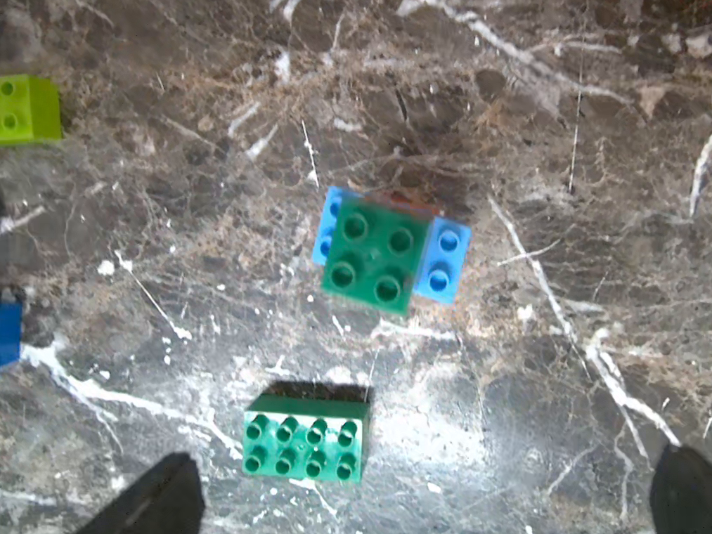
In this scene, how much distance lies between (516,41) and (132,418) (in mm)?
296

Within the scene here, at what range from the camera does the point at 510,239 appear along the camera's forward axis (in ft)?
0.81

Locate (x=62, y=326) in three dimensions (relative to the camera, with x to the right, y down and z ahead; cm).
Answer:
(-16.7, 2.9, 31.2)

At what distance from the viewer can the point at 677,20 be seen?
0.21 metres

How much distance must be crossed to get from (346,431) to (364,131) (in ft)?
0.49

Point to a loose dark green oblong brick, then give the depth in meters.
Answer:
(307, 441), 0.264 meters

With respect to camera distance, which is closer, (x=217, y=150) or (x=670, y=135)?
(x=670, y=135)

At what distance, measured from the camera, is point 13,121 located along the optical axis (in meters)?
0.28

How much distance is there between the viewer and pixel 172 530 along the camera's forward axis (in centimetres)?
9.5

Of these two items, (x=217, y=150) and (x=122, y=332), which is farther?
(x=122, y=332)

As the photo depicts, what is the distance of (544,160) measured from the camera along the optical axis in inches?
9.36

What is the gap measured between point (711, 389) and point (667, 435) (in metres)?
0.03

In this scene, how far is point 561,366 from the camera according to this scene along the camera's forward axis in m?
0.25

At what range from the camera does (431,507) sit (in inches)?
11.00

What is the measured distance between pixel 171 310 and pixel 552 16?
26.2 centimetres

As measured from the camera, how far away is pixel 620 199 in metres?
0.23

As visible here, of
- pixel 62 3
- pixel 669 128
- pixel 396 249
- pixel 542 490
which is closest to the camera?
pixel 396 249

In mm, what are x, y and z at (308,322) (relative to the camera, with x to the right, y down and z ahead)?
(-24, 28, 279)
